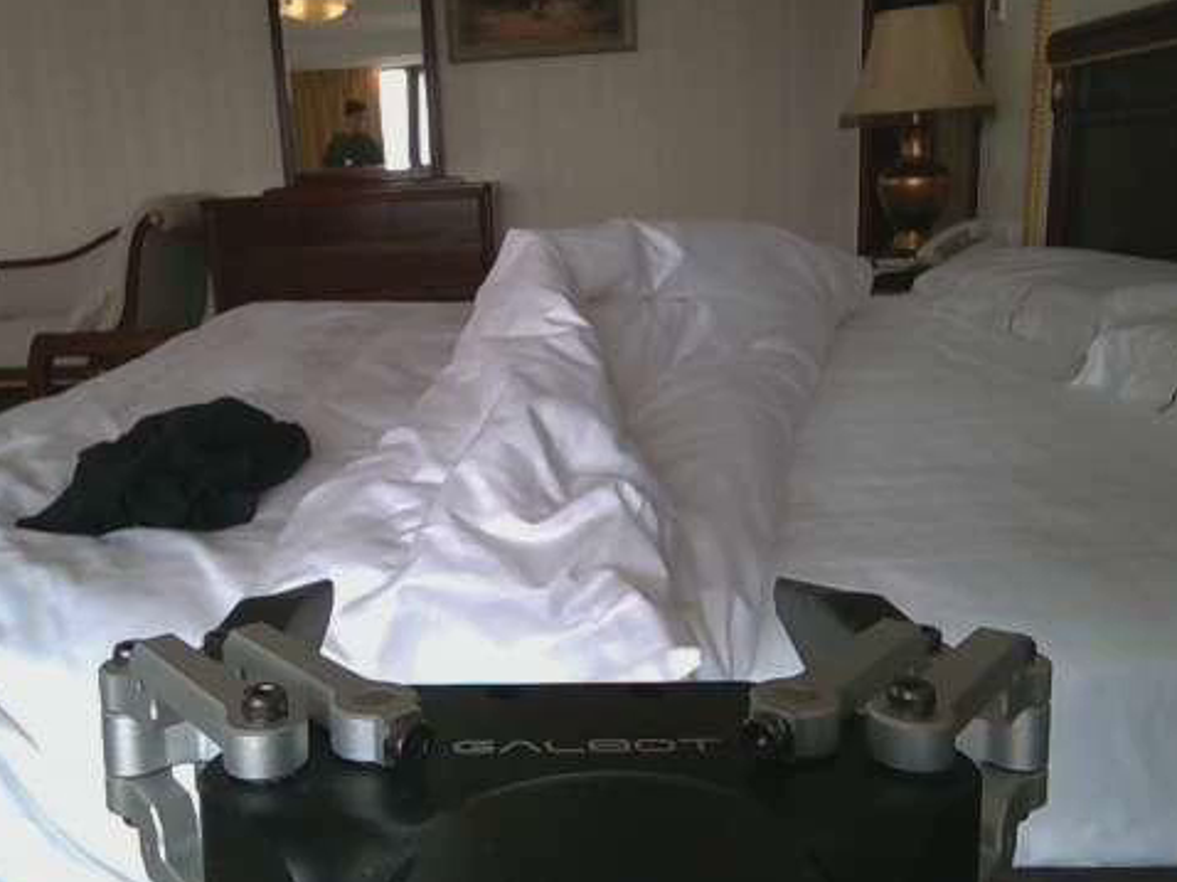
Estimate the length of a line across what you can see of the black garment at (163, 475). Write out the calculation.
Actual size ≈ 27.5 cm
Opposite edges: (58, 497), (308, 445)
Size in the image = √((308 − 58)² + (497 − 445)²) = 255 px
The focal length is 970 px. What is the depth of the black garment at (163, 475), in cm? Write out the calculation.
Distance from the camera = focal length × actual size ÷ size in the image = 970 × 27.5 ÷ 255 = 104.6 cm
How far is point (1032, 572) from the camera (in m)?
0.828
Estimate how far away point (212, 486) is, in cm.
96.2
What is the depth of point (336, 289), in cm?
387.6
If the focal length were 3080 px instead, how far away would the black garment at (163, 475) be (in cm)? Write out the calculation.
Distance from the camera = focal length × actual size ÷ size in the image = 3080 × 27.5 ÷ 255 = 332.2 cm
